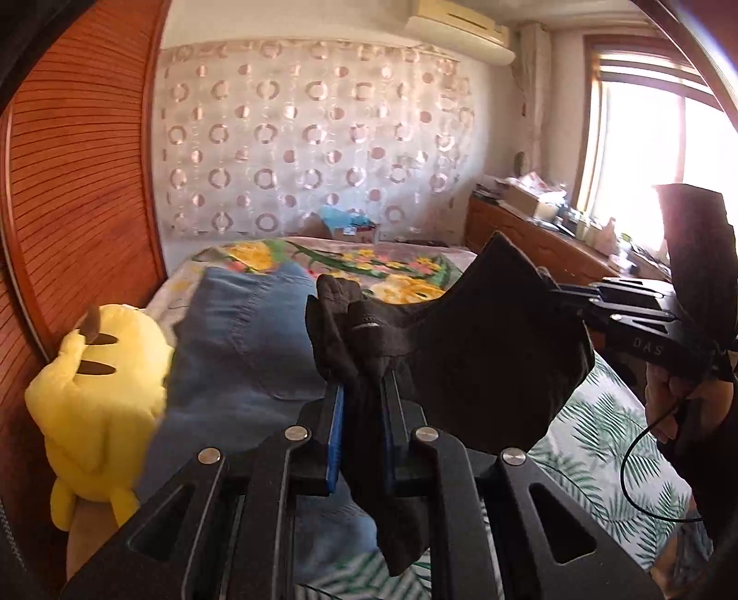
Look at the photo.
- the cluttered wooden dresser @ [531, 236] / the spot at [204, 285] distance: 6.1 feet
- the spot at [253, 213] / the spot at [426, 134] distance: 4.5 feet
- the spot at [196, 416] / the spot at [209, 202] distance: 6.5 feet
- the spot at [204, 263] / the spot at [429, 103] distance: 6.0 feet
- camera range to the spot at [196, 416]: 0.5 feet
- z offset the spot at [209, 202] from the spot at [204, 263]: 2.2 feet
